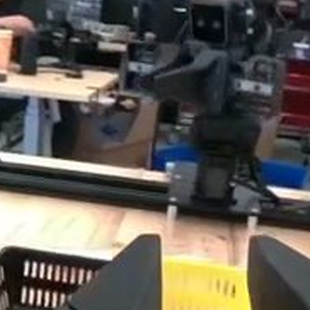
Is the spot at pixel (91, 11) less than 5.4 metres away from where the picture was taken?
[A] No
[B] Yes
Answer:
[B]
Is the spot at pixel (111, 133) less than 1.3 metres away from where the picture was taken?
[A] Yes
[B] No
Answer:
[B]
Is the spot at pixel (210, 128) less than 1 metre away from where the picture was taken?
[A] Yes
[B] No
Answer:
[A]
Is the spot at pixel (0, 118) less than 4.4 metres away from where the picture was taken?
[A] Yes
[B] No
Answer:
[A]
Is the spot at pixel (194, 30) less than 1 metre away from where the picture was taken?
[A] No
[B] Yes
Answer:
[B]
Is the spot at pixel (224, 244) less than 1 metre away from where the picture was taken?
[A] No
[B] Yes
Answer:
[B]
